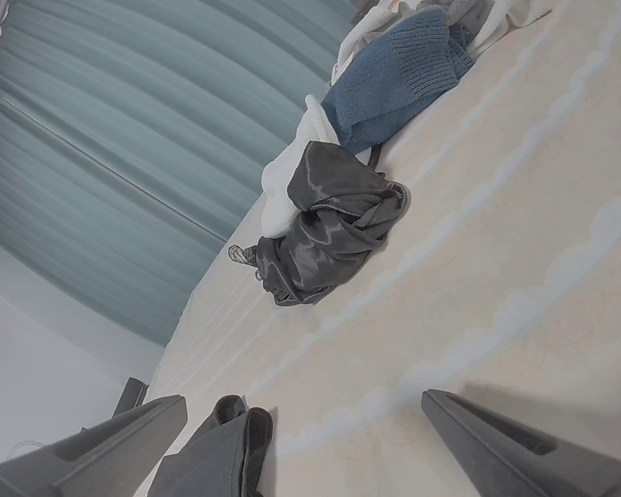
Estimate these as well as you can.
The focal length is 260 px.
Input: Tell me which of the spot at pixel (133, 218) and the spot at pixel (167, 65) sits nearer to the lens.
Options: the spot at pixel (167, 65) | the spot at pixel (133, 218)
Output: the spot at pixel (167, 65)
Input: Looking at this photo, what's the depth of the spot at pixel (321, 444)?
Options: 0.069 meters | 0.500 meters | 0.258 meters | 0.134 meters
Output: 0.134 meters
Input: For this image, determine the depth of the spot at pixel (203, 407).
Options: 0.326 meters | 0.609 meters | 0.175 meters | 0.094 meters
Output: 0.326 meters
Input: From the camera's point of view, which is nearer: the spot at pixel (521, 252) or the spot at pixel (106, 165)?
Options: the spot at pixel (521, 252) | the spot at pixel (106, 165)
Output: the spot at pixel (521, 252)
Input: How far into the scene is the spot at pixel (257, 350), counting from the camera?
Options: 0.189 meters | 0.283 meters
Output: 0.283 meters
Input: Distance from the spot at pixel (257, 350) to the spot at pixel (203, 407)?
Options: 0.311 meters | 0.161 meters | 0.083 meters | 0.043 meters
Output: 0.161 meters
